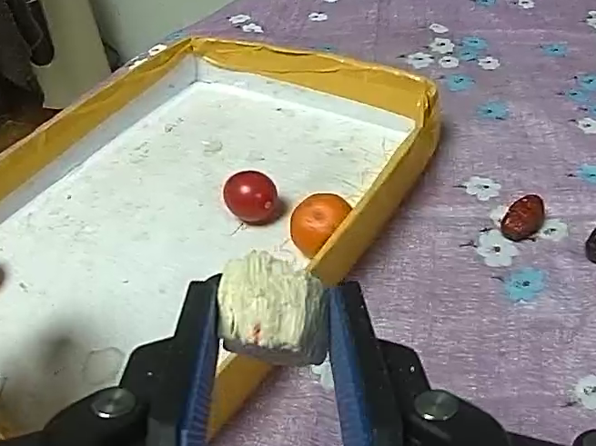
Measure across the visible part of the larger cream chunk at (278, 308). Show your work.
Real span ≈ 2.2 cm
Opposite edges: (219, 308), (326, 308)
Apparent span = 326 − 219 = 107 px
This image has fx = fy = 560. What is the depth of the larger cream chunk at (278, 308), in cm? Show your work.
Distance = focal length × real span / apparent span = 560 × 2.2 / 107 = 11.5 cm
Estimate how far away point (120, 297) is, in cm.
28.3
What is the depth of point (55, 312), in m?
0.279
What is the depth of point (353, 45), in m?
0.479
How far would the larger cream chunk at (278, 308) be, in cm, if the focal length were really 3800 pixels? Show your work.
Distance = focal length × real span / apparent span = 3800 × 2.2 / 107 = 78.1 cm
